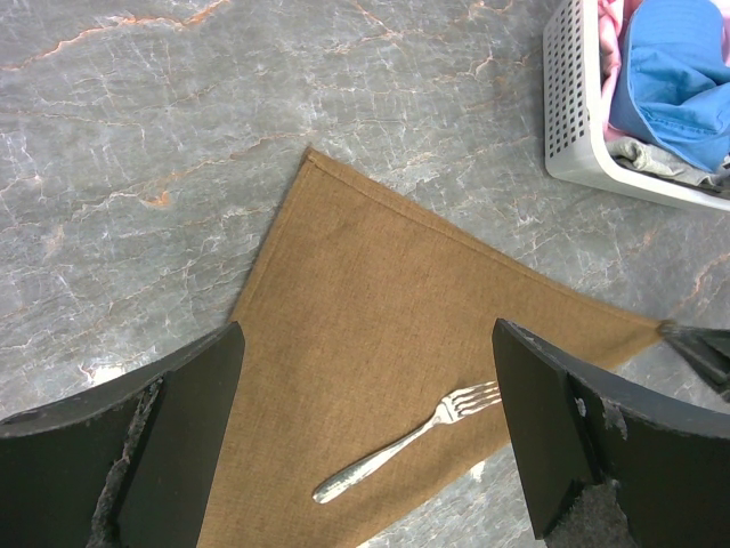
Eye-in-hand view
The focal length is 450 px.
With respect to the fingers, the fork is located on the right.
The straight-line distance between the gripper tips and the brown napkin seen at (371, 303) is 26.1 cm.
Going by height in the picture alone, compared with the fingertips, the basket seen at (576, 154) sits higher.
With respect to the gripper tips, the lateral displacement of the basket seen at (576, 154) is 20.6 cm right.
